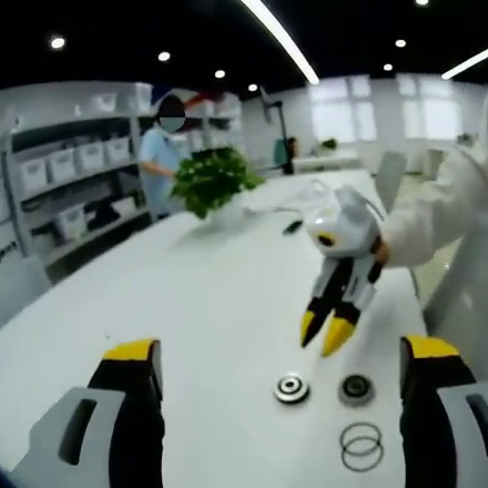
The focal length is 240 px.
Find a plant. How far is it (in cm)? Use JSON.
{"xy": [210, 178], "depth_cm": 79.7}
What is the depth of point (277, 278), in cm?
51.8
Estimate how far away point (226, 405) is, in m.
0.24
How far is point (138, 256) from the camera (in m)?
0.79
